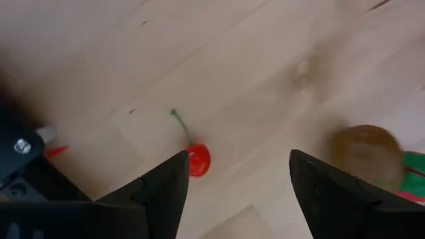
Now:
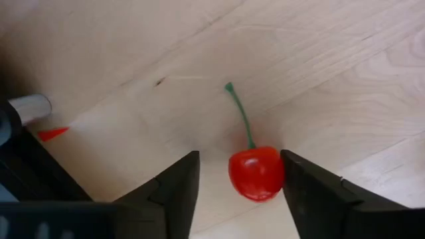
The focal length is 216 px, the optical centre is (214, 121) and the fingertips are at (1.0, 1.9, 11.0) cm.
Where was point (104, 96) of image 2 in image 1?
[95, 123]
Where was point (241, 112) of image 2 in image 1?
[182, 125]
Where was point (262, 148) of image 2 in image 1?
[197, 145]
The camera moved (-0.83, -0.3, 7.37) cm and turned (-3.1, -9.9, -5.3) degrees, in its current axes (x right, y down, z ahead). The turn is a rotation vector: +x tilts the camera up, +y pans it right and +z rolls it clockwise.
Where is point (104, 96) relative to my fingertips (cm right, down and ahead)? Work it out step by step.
Same point in image 1: (95, 123)
Lens distortion: small
With the camera's turn undone = (95, 123) rotated by (3.1, 9.9, 5.3) degrees = (140, 103)
Shift in x = 140 - 104 = 36 px
Pixels from centre = 140 - 214 = -74 px
Depth = (focal length × move right - pixels from centre × move ahead) / shift = (216 × (-0.83) - (-74) × 7.37) / 36 = (-179.28 - (-545.38)) / 36 = 366.1 / 36 = 10.2 cm
Right of the camera = (x - centre x) × depth / focal length = (104 - 214) × 10.2 / 216 = -5.2 cm
Down from the camera = (y - centre y) × depth / focal length = (96 - 121) × 10.2 / 216 = -1.2 cm
From the fingertips = (right, down, depth) - fingertips = (-5.2, -1.2, 10.2) - (1.0, 1.9, 11.0) = (-6.2, -3.1, -0.8) cm
Between the fingers? no
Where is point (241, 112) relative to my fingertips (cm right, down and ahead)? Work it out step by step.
Same point in image 1: (182, 125)
Lens distortion: small
With the camera's turn undone = (182, 125) rotated by (3.1, 9.9, 5.3) degrees = (220, 112)
Shift in x = 220 - 241 = -21 px
Pixels from centre = 220 - 214 = 6 px
Depth = (focal length × move right - pixels from centre × move ahead) / shift = (216 × (-0.83) - 6 × 7.37) / (-21) = (-179.28 - 44.22) / (-21) = -223.5 / (-21) = 10.6 cm
Right of the camera = (x - centre x) × depth / focal length = (241 - 214) × 10.6 / 216 = 1.3 cm
Down from the camera = (y - centre y) × depth / focal length = (112 - 121) × 10.6 / 216 = -0.4 cm
From the fingertips = (right, down, depth) - fingertips = (1.3, -0.4, 10.6) - (1.0, 1.9, 11.0) = (0.3, -2.3, -0.4) cm
Between the fingers? no
